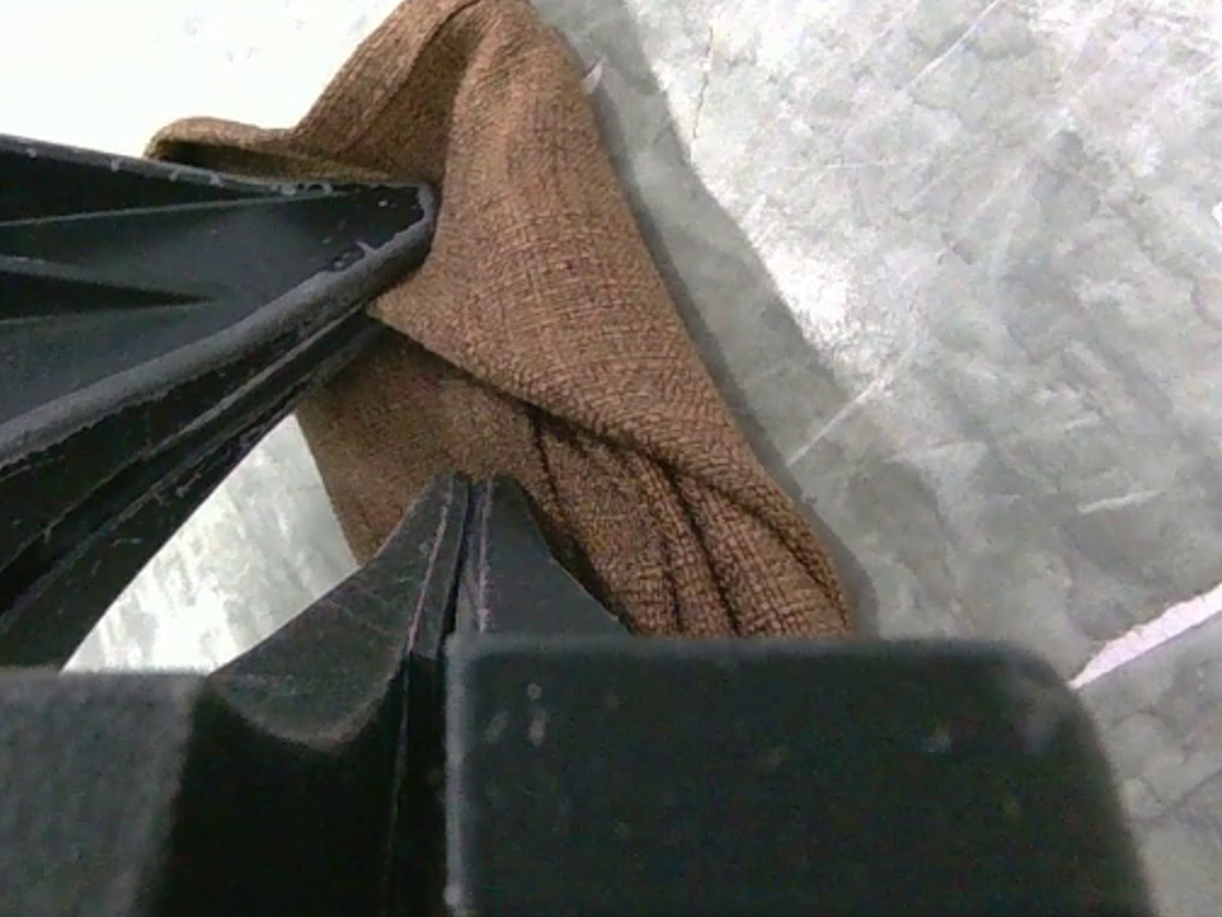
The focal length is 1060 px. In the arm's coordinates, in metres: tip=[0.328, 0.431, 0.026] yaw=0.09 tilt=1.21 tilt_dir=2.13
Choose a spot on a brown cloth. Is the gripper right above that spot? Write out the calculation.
Brown cloth: at (541, 382)
Spot straight below the gripper: (480, 496)
Gap right in the picture ≈ 0.020 m
Gap up in the picture ≈ 0.014 m
Picture right, in the arm's axes = (cos(yaw), sin(yaw)) = (cos(0.09), sin(0.09)) = (0.996, 0.090)
Picture up, in the arm's axes = (-sin(yaw), cos(yaw)) = (-0.090, 0.996)
Move = gap right * picture right + gap up * picture up = 0.020 * (0.996, 0.090) + 0.014 * (-0.090, 0.996) = (0.019, 0.016) m
Target = tip + move = (0.328, 0.431) + (0.019, 0.016) = (0.347, 0.447) m
Distance to move = sqrt(0.019^2 + 0.016^2) = 0.025 m
Lined up (within 0.02 m)? 0.025 >= 0.02, so no
